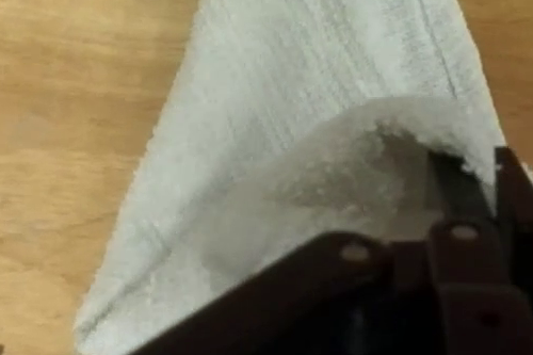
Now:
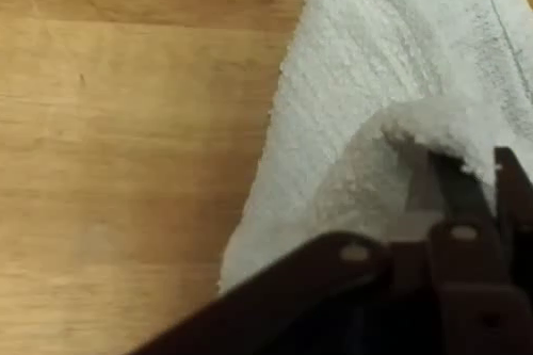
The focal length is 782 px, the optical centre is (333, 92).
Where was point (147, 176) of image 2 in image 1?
[79, 76]
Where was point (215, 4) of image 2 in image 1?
out of view
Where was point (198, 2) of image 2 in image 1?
out of view
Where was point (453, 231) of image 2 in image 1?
on the gripper
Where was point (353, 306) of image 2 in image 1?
on the gripper
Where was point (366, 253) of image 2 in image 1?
on the gripper
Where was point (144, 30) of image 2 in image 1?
out of view
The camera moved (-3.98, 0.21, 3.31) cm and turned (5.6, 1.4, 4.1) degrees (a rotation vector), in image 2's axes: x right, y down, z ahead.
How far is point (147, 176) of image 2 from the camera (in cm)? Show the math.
In image 1: (79, 76)
Lens distortion: small
Without the rotation = (79, 76) rotated by (-5.6, -1.4, -4.1) degrees = (59, 172)
Disparity in x = 59 − 147 = -88 px
Pixels from centre = 59 − 333 = -274 px
Depth = (focal length × move right − pixels from centre × move ahead) ÷ disparity = (782 × (-3.98) − (-274) × 3.31) ÷ (-88) = (-3112.36 − (-906.94)) ÷ (-88) = -2205.42 ÷ (-88) = 25.1 cm
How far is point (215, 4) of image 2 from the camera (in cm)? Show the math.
In image 1: out of view, so can't triangulate
Depth by eye ≈ 25.8 cm
